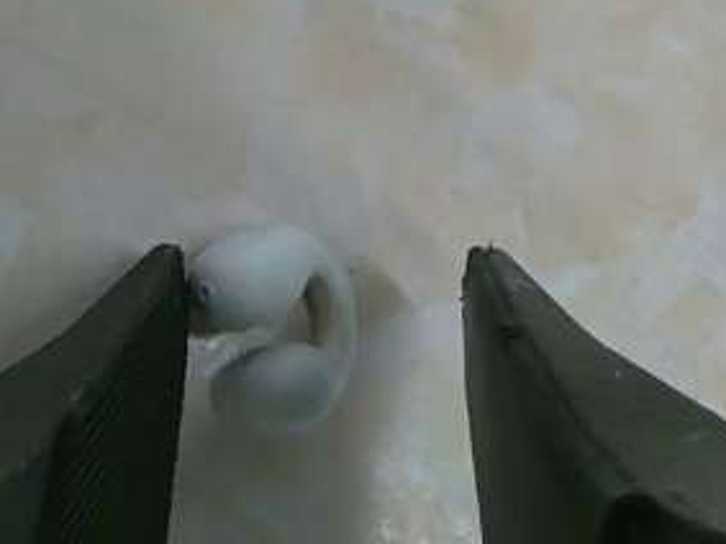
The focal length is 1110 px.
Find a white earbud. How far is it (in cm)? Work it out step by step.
Position in the image: (265, 268)
Opposite edges: (273, 227), (273, 432)
Apparent span = 432 - 227 = 205 px
Real span ≈ 2.8 cm
Distance = focal length × real span / apparent span = 1110 × 2.8 / 205 = 15.2 cm
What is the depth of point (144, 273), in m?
0.135
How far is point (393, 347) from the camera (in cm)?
16.4
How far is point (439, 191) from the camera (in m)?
0.172
